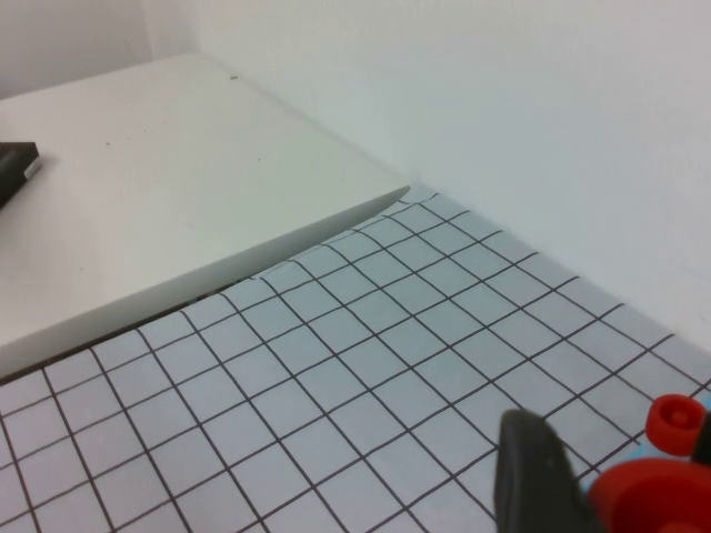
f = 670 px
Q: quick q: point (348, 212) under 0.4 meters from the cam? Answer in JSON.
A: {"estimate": false}
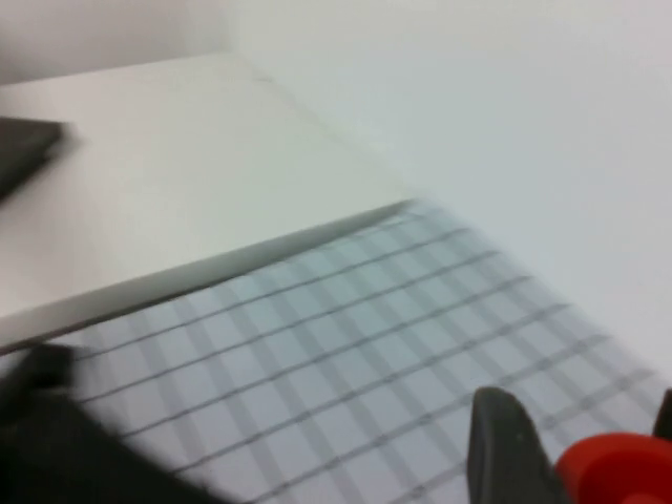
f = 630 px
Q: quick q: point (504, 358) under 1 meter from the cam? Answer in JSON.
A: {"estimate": true}
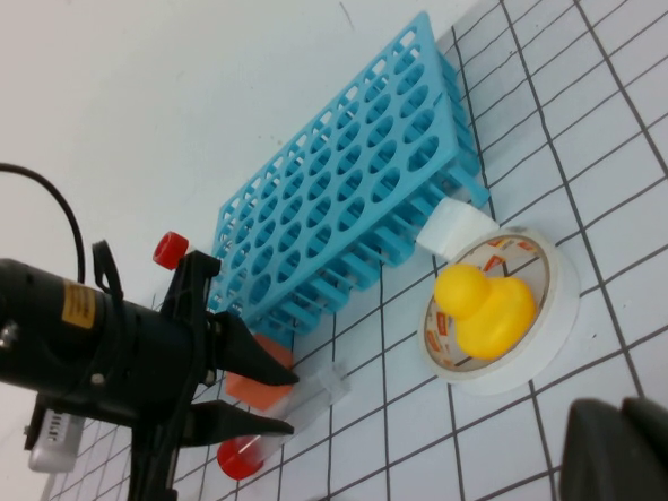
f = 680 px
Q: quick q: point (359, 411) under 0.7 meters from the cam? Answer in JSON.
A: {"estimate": true}
